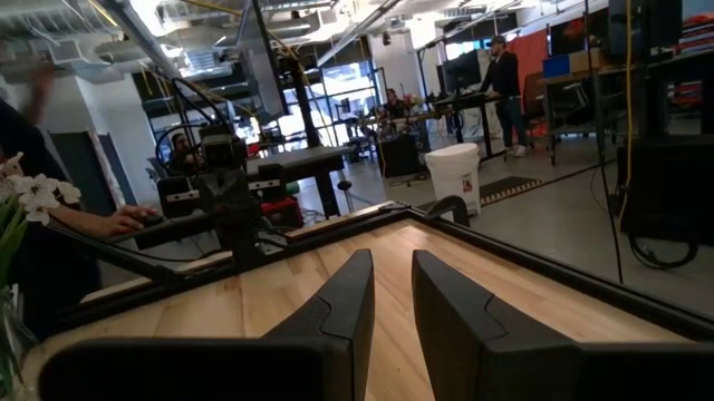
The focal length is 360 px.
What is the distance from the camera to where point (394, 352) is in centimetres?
40.2

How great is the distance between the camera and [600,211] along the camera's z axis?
2713 millimetres

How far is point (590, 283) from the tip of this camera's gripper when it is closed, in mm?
413

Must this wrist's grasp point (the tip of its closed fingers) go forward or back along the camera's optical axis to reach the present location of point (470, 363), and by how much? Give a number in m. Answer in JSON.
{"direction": "back", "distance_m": 0.047}

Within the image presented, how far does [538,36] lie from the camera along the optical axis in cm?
436.1

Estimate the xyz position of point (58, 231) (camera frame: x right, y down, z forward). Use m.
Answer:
(-0.520, 0.050, 0.618)

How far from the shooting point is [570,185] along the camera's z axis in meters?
3.407

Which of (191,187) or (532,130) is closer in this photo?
(191,187)

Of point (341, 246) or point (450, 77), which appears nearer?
point (341, 246)

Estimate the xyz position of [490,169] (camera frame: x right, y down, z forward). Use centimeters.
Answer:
(165.4, -41.2, 460.9)

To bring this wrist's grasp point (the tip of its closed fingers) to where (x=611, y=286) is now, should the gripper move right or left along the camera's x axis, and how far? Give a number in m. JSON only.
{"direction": "right", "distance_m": 0.273}

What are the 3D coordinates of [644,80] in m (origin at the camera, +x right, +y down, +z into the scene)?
(2.048, -0.878, 2.587)

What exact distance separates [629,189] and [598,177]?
1.540 metres

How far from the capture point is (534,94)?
15.022ft

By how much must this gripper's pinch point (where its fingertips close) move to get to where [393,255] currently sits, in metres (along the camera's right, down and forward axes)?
(0.049, 0.078, 0.545)

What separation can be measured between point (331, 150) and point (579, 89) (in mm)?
4340

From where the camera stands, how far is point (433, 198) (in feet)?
12.597

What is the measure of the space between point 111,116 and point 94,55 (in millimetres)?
843

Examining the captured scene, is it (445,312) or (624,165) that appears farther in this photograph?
(624,165)

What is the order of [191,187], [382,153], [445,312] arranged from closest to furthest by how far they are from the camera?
[445,312], [191,187], [382,153]

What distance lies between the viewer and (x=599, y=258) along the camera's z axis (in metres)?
2.068

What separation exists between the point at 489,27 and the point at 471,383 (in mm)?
6571

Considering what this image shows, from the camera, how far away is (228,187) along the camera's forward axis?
53.1 centimetres

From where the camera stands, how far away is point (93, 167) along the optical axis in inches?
205.70

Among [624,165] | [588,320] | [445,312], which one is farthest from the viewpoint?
[624,165]

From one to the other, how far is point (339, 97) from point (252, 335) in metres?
5.586

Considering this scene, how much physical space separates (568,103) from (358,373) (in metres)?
5.315
